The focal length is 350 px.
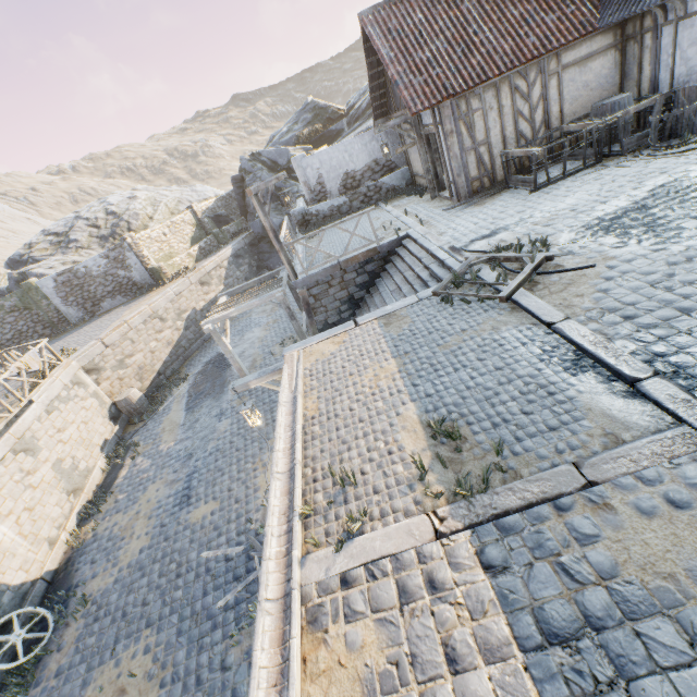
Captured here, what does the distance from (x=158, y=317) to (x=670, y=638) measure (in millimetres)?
19713

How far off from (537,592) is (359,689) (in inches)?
58.6

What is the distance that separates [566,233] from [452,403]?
499 centimetres

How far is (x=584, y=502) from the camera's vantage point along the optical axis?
9.78 feet

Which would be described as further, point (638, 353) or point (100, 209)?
point (100, 209)

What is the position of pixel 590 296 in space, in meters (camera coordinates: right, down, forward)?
(3.58, -0.76, 5.15)

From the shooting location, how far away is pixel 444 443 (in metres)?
4.05

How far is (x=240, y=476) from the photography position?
32.1 feet

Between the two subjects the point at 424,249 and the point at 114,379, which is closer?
the point at 424,249

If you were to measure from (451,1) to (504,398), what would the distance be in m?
12.8

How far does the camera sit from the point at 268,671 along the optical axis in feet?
9.27

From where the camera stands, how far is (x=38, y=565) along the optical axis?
9.20 meters

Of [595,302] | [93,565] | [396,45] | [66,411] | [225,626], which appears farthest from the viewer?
[66,411]

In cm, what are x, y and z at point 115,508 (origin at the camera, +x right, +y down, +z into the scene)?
(-717, 492, 1075)

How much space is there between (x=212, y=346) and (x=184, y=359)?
1.59m

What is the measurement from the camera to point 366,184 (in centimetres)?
1670

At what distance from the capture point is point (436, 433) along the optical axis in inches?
166

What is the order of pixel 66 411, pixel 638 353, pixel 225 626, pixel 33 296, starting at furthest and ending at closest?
pixel 33 296, pixel 66 411, pixel 225 626, pixel 638 353

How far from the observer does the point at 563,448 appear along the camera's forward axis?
3473mm

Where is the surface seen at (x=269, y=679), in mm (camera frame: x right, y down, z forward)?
(-631, 2642, 2785)

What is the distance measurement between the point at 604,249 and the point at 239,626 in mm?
9459

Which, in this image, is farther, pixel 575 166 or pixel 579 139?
pixel 579 139

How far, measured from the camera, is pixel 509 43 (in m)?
9.77
